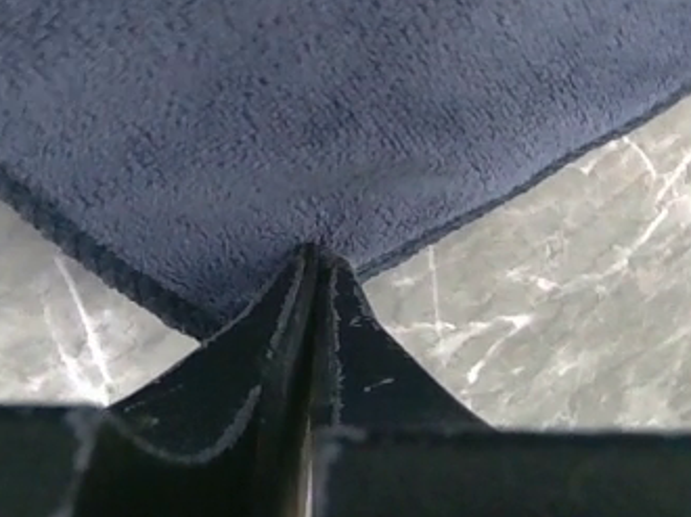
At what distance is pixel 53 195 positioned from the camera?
123 mm

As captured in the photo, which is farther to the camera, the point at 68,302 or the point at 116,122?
the point at 68,302

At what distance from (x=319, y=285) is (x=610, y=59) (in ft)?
0.202

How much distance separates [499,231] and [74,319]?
0.082 m

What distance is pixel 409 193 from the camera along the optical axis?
0.142 meters

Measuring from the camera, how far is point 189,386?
0.088 metres

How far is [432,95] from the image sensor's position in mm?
129

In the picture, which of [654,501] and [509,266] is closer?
[654,501]

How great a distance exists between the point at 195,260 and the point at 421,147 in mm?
43

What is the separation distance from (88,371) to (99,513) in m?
0.126

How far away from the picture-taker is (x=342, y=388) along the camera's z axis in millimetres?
88

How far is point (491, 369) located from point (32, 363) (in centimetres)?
10.4

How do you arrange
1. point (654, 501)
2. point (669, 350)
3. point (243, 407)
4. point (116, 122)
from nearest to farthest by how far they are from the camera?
point (654, 501)
point (243, 407)
point (116, 122)
point (669, 350)

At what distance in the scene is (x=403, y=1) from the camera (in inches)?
4.57

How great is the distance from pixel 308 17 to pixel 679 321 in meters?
0.142

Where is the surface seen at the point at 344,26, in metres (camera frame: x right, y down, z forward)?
(0.000, -0.034, 0.116)

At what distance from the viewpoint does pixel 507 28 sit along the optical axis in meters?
0.124

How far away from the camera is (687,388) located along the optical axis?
0.789ft

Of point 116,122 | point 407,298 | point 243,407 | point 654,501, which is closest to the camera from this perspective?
point 654,501

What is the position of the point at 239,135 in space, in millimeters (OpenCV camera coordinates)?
(-16, -19, 124)

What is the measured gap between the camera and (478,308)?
0.180 m

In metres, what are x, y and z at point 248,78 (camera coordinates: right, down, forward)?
(-0.014, -0.026, 0.118)

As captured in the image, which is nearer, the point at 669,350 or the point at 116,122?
the point at 116,122
